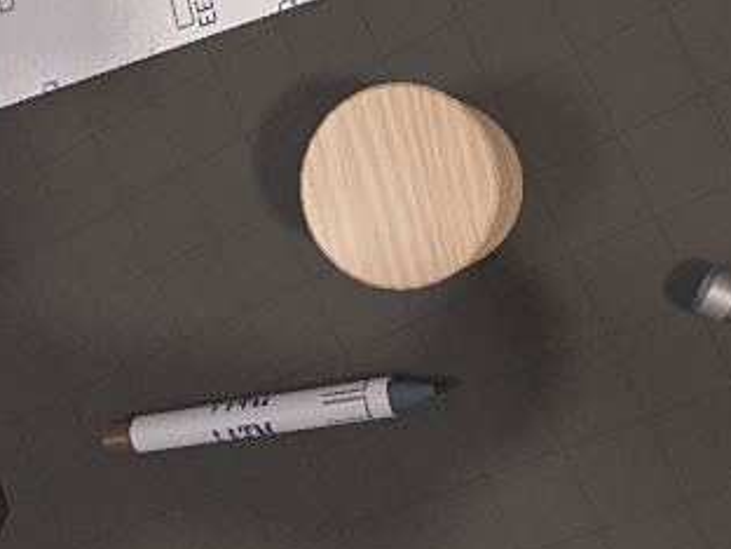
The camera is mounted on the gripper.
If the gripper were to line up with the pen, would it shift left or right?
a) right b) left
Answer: b
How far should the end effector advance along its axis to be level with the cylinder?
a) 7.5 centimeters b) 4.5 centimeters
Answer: a
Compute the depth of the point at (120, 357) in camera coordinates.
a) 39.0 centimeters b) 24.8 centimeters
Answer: b
